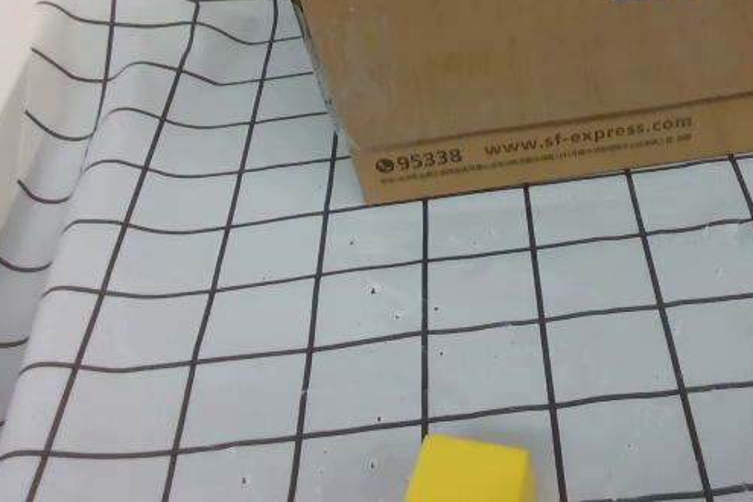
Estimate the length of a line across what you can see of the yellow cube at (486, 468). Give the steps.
Real span ≈ 3.8 cm
Opposite edges: (414, 468), (533, 468)
Span in the image = 533 - 414 = 119 px
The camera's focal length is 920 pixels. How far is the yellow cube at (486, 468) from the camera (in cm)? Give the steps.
Distance = focal length * real span / span in the image = 920 * 3.8 / 119 = 29.4 cm
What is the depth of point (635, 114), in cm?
40.8
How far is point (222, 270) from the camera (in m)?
0.428
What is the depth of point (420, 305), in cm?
39.4
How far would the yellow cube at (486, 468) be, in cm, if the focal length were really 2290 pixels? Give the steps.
Distance = focal length * real span / span in the image = 2290 * 3.8 / 119 = 73.1 cm
